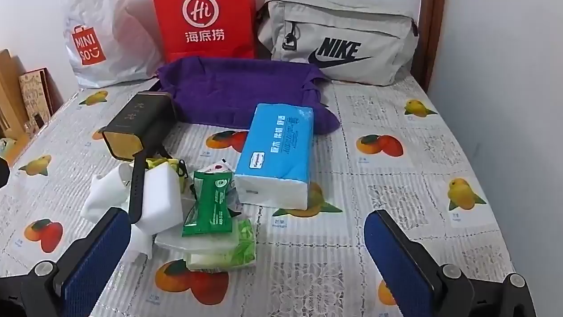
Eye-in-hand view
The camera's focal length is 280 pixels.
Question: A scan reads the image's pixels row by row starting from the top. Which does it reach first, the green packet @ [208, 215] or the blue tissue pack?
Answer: the blue tissue pack

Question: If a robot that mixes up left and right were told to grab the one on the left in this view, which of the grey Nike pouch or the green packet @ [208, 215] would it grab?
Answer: the grey Nike pouch

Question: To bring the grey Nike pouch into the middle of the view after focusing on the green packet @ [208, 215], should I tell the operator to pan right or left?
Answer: right

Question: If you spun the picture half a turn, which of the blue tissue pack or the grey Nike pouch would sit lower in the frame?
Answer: the grey Nike pouch

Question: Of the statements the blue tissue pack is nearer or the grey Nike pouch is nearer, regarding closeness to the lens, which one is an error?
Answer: the grey Nike pouch is nearer

